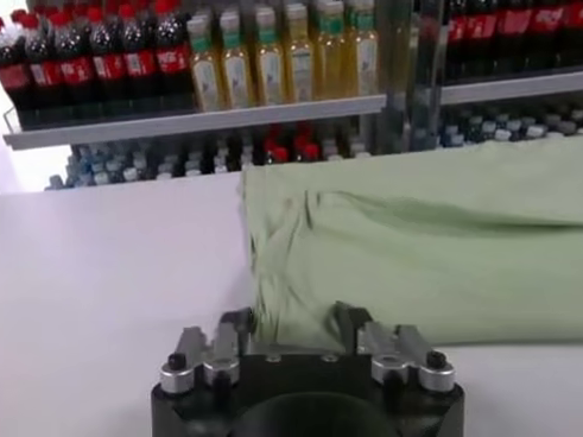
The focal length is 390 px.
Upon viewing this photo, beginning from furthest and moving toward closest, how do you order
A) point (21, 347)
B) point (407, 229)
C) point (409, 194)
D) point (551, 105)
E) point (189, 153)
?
1. point (551, 105)
2. point (189, 153)
3. point (409, 194)
4. point (407, 229)
5. point (21, 347)

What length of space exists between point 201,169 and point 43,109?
392mm

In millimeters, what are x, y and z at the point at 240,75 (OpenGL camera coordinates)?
(-116, 320, -878)

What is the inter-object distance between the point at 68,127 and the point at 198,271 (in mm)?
786

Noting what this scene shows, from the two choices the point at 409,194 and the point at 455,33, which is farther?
the point at 455,33

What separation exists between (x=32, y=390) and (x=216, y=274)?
0.126 meters

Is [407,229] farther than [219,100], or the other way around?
[219,100]

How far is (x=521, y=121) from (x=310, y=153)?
0.623 metres

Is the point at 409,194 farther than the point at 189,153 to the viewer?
No

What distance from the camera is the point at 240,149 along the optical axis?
3.664 ft

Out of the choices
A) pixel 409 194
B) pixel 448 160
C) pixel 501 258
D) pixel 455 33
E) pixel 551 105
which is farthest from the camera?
pixel 551 105

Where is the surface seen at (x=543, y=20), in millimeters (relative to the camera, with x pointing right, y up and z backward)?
(550, 433, -892)

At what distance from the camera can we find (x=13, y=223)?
0.355 metres

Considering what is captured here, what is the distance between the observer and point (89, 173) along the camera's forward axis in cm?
105.6

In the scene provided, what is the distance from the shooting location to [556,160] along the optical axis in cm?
39.4

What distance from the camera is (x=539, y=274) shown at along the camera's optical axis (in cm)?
26.0

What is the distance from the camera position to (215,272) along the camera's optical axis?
27.9 centimetres

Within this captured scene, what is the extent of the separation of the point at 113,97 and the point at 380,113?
2.062 ft

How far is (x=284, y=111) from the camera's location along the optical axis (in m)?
0.904

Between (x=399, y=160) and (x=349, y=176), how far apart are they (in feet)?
0.218

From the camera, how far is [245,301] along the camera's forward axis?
0.829ft

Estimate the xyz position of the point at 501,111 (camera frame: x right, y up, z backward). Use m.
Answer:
(0.605, 0.310, -1.166)

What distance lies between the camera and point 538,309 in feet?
0.763
